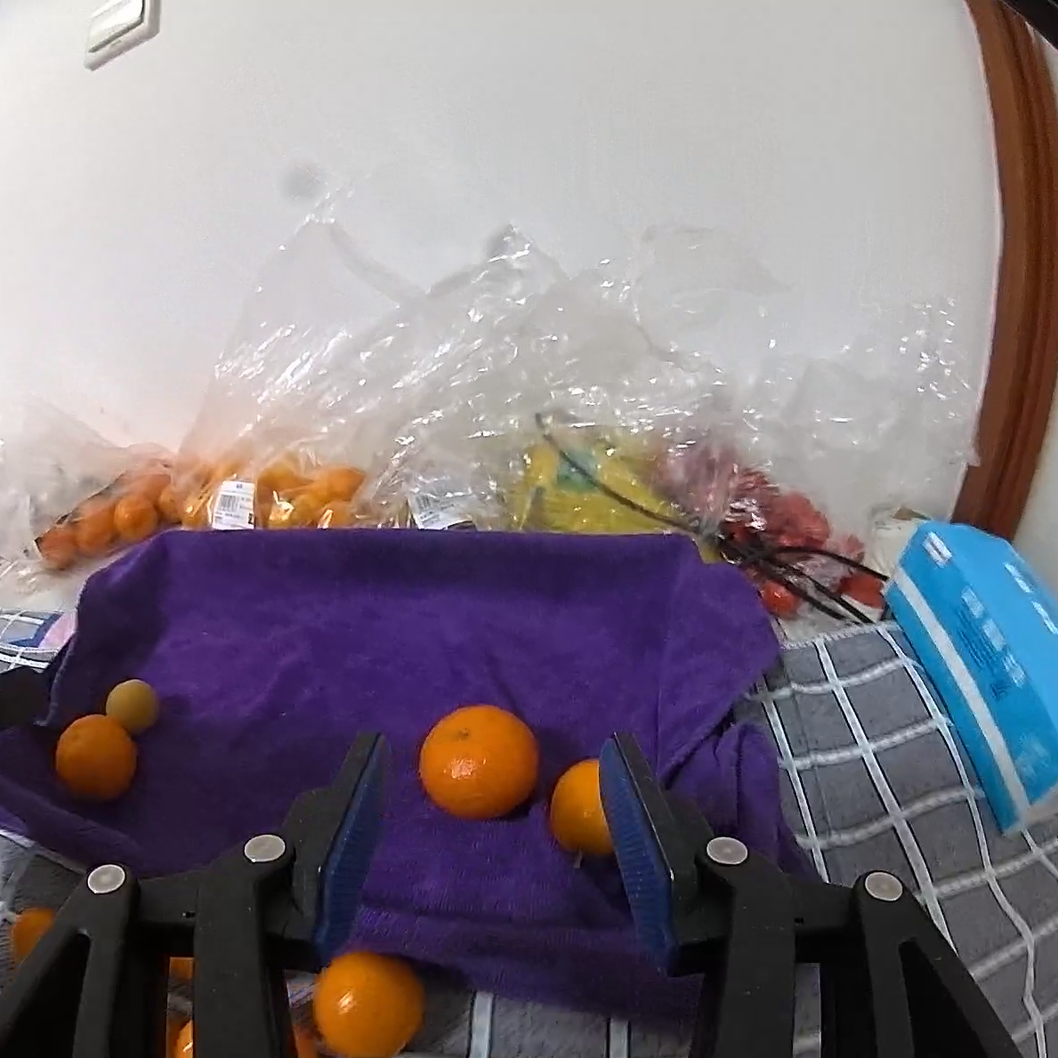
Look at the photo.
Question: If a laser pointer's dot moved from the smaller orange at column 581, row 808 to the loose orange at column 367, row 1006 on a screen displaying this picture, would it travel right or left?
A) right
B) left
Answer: B

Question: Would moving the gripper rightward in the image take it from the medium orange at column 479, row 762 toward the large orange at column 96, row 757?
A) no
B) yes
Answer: A

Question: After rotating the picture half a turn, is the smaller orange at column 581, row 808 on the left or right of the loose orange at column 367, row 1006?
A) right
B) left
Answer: B

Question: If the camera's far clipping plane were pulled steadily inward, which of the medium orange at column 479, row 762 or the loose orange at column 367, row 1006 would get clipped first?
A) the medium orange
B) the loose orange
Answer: A

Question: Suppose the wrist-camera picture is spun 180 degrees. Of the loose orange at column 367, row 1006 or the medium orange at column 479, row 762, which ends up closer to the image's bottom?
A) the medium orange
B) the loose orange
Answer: A

